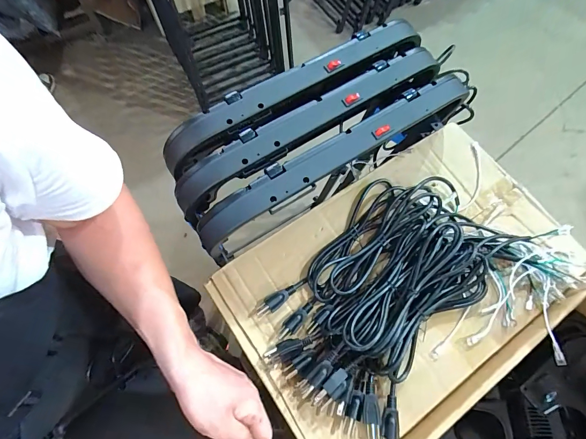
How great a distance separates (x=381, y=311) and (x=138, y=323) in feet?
1.042

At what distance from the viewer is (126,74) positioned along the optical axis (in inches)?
73.41

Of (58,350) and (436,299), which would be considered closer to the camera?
(58,350)

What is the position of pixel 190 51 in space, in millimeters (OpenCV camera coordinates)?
(-484, -793, 1514)

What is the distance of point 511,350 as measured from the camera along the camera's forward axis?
0.460 metres

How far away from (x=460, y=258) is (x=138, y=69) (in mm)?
2002

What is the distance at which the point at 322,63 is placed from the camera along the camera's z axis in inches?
18.99

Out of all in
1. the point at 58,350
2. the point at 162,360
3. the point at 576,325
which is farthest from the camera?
the point at 576,325

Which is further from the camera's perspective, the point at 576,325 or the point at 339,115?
the point at 576,325

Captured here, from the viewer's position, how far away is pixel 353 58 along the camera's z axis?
0.489 m

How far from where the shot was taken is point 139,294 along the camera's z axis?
384 millimetres

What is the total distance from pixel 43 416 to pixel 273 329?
298mm

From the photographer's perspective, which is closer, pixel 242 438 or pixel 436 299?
pixel 242 438

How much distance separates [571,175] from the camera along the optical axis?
5.153 ft

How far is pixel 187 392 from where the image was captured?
0.352 meters

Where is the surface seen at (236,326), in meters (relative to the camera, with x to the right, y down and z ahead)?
(-0.084, 0.159, 0.477)

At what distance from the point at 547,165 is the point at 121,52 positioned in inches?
94.42

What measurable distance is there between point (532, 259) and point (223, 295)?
475mm

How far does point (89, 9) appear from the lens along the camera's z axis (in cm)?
191.6

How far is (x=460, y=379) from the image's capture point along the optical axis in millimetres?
452

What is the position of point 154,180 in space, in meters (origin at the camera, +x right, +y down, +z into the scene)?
(-0.645, -0.181, 1.503)

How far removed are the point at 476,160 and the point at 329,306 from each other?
0.374m

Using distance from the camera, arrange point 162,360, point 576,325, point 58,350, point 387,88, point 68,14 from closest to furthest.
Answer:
point 162,360 → point 58,350 → point 387,88 → point 576,325 → point 68,14
